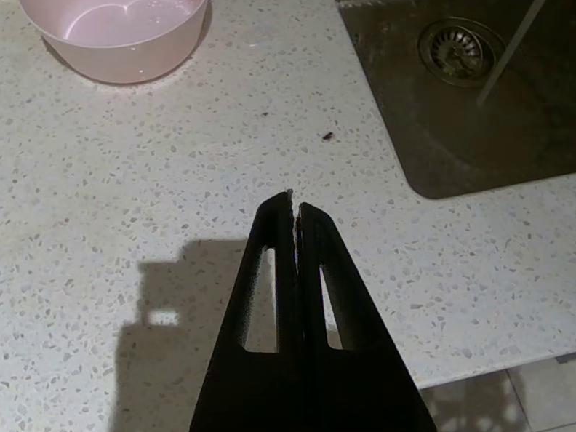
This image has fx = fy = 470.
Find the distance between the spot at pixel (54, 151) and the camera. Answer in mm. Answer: 286 millimeters
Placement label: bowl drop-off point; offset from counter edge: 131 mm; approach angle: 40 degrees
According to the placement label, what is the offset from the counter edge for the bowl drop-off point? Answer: 131 mm
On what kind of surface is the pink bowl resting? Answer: A kitchen countertop
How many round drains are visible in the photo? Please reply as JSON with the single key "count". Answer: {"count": 1}
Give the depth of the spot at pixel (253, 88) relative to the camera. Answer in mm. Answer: 318 millimeters
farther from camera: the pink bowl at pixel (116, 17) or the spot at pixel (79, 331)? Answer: the pink bowl at pixel (116, 17)
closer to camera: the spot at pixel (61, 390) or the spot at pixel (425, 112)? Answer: the spot at pixel (61, 390)
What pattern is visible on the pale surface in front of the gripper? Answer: Small scattered speckles
